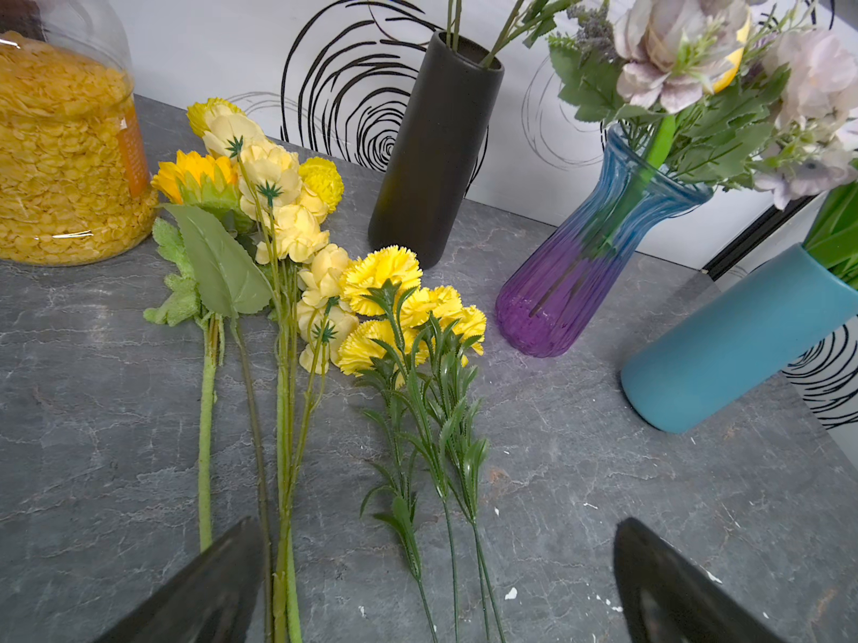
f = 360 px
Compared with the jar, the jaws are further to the right in the image.
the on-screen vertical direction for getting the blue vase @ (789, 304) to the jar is up
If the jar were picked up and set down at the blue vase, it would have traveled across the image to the right.
